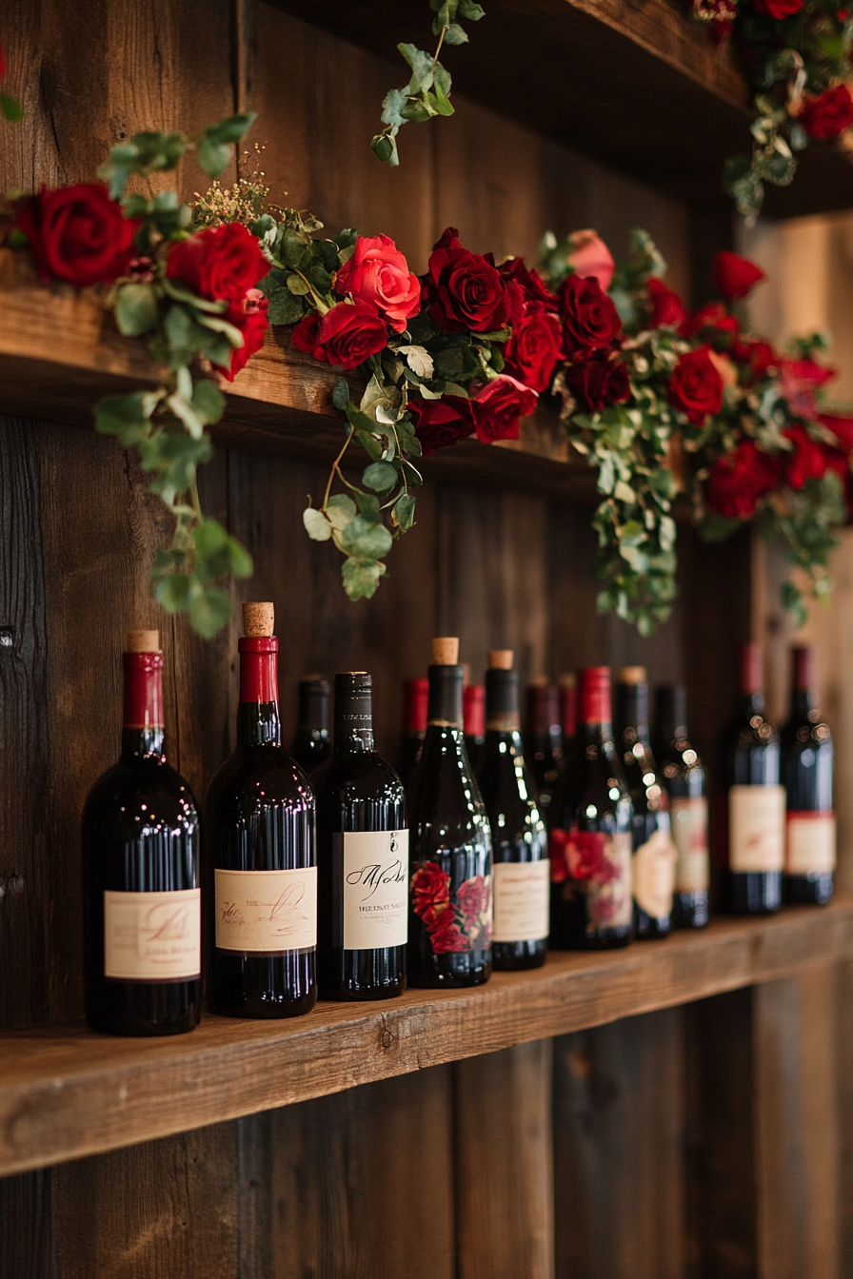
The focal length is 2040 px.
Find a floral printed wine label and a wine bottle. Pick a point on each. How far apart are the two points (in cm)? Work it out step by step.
Floral printed wine label: at (451, 908), depth ≈ 170.0 cm
Wine bottle: at (261, 854), depth ≈ 154.9 cm
Offset across the image ≈ 15.9 cm
Depth offset = 170.0 − 154.9 = 15.1 cm
Straight-line distance = √(offset across the image² + depth offset²) = √(15.9² + 15.1²) = 21.9 cm
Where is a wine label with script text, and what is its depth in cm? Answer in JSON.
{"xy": [371, 889], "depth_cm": 161.4}
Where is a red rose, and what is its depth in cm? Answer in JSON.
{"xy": [77, 234], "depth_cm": 136.4}
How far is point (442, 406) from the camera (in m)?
1.611
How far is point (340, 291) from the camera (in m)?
1.550
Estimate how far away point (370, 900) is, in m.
1.615
